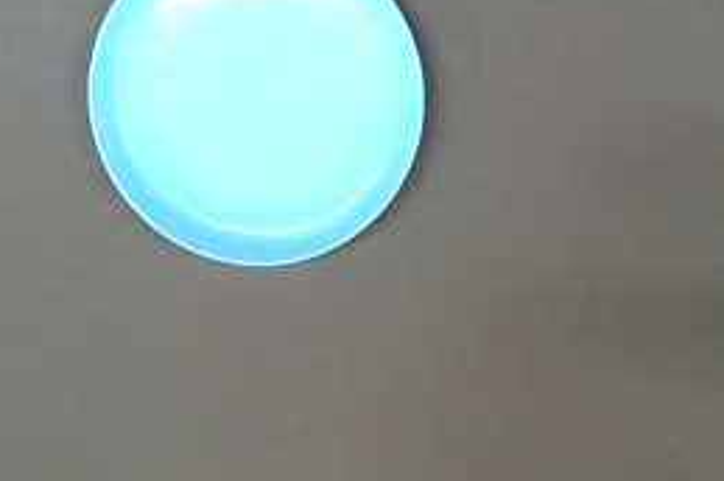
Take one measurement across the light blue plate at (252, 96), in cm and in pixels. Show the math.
Actual size ≈ 18.5 cm
Opposite edges: (88, 96), (426, 96)
Apparent size = 426 − 88 = 338 px
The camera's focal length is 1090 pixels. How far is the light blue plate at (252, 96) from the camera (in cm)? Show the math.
Distance = focal length × actual size ÷ apparent size = 1090 × 18.5 ÷ 338 = 59.7 cm
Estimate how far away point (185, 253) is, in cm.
62.6
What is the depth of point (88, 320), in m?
0.636
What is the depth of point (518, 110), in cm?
60.1
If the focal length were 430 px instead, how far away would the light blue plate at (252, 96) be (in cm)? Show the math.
Distance = focal length × actual size ÷ apparent size = 430 × 18.5 ÷ 338 = 23.5 cm
